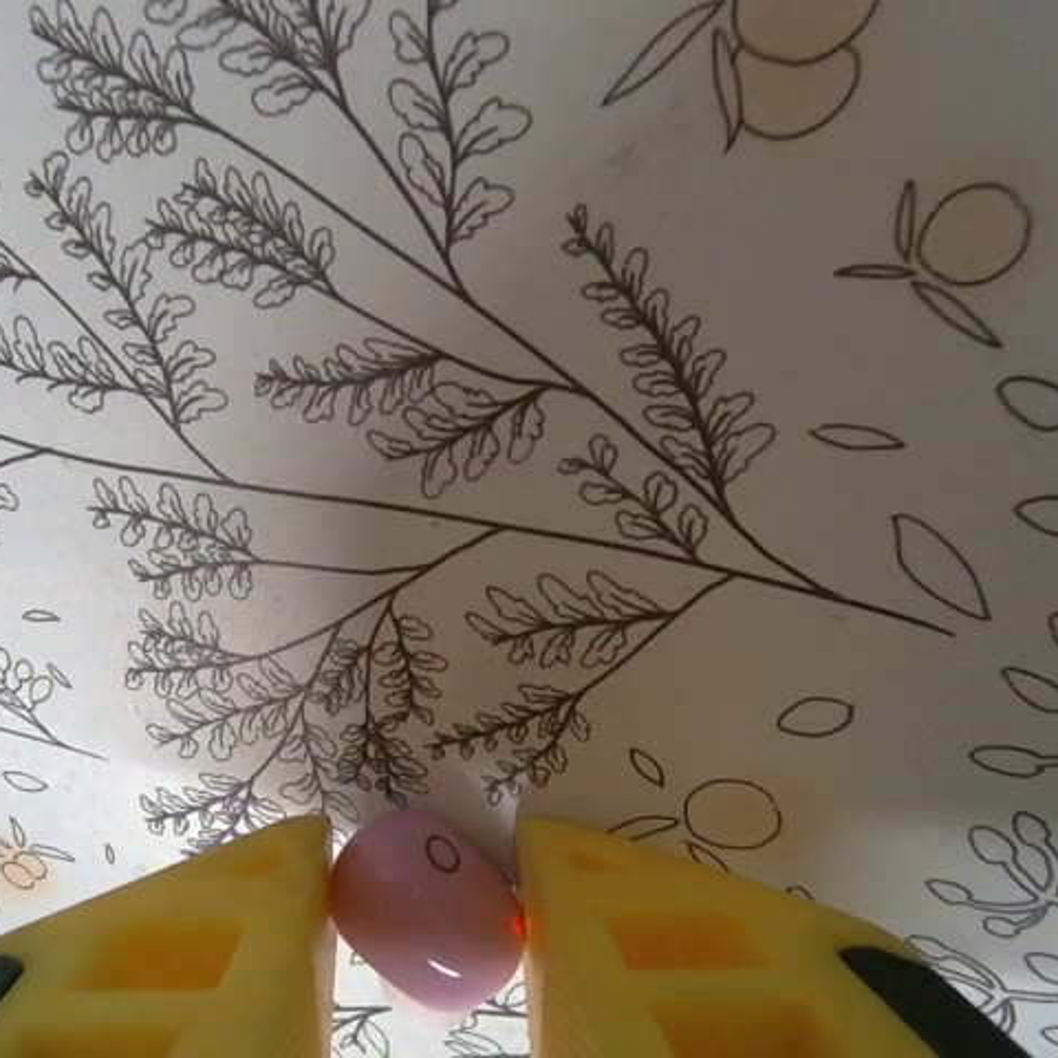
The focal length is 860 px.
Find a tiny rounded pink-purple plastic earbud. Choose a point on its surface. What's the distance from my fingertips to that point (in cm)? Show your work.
Where the fingertips would meet: at (427, 856), depth ≈ 9.3 cm
Tiny rounded pink-purple plastic earbud: at (422, 904), depth ≈ 8.8 cm
Ahead = object depth - fingertip depth = 8.8 - 9.3 = -0.5 cm
Right of the fingertips ≈ -0.1 cm
Down from the fingertips ≈ 0.3 cm
Distance = √(ahead² + right² + down²) = √((-0.5)² + (-0.1)² + 0.3²) = 0.6 cm
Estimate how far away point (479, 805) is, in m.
0.092
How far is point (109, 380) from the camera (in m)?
0.084
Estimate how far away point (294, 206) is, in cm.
7.2
